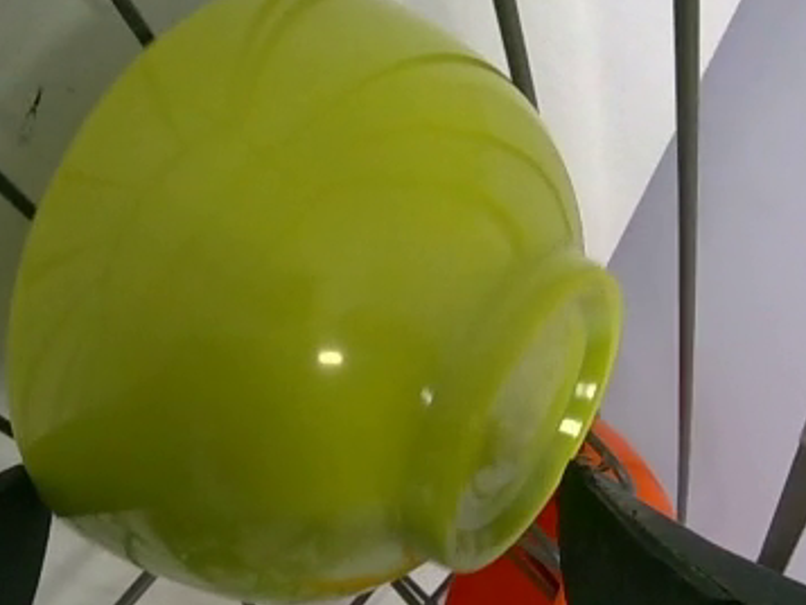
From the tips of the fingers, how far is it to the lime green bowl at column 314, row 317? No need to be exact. 2 inches from the fingertips.
